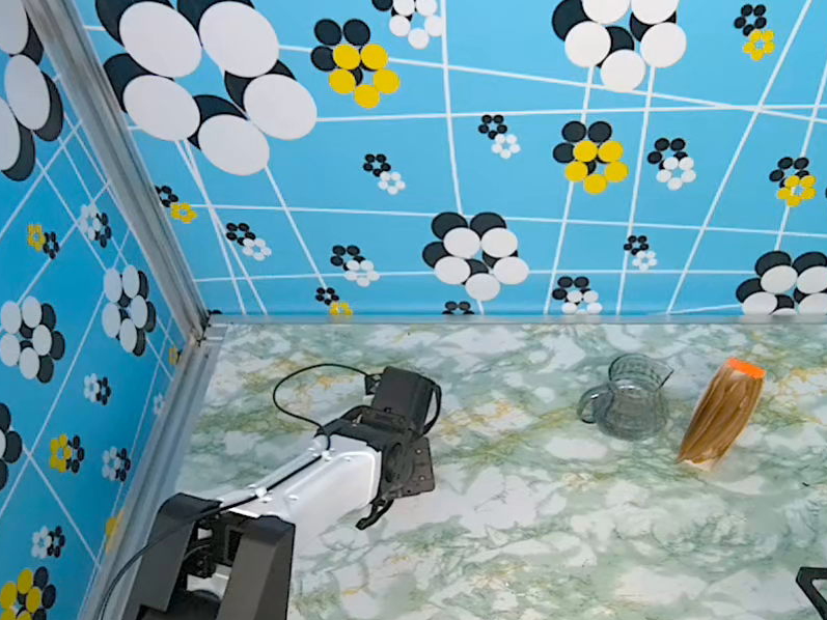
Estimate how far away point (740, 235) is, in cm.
115.0
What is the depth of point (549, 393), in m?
1.142
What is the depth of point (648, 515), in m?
1.009
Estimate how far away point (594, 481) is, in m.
1.041
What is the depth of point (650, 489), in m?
1.034
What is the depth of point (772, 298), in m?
1.250
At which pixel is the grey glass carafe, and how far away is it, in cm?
(632, 404), 103.6 cm
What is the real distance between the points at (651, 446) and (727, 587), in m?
0.225
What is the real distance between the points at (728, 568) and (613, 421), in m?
0.244
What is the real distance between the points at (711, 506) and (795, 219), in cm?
44.8
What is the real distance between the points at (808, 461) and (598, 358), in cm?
33.9
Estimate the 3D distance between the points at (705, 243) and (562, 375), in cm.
29.3
